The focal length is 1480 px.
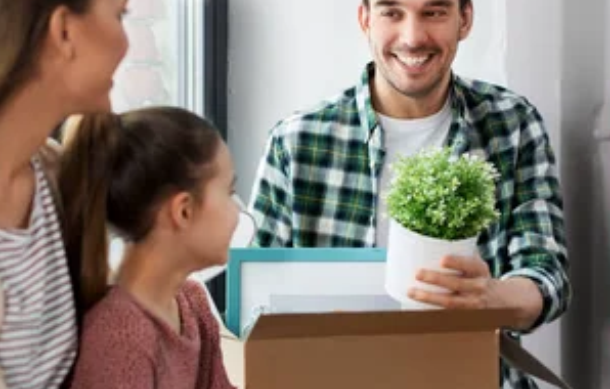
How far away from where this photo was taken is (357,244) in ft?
7.85

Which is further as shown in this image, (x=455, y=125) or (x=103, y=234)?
(x=455, y=125)

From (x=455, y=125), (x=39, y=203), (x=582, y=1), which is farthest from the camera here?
(x=582, y=1)

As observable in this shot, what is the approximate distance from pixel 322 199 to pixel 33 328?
3.38ft

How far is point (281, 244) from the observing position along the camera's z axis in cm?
241

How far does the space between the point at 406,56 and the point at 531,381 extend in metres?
0.57

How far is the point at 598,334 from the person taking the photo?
3104mm

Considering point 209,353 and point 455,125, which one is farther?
point 455,125

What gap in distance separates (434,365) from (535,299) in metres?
0.53

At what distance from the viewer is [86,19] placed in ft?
4.66

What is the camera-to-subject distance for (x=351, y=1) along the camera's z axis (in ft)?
10.1

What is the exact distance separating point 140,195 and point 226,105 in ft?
5.41

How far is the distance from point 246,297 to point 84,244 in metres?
0.31

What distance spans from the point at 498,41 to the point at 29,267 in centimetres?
168

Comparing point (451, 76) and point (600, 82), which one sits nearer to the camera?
point (451, 76)

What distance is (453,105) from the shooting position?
7.99ft

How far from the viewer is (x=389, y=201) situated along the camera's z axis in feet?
5.71

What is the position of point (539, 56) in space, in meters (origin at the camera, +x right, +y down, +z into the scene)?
(0.46, -0.27, 2.97)

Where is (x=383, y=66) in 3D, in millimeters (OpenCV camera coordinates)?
(127, -207, 2401)

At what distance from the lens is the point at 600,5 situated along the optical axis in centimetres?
306

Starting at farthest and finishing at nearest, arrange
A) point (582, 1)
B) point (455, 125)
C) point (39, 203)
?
point (582, 1) > point (455, 125) > point (39, 203)

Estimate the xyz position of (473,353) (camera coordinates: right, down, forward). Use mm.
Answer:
(195, 184, 1738)

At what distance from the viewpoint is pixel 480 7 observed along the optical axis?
2955 mm
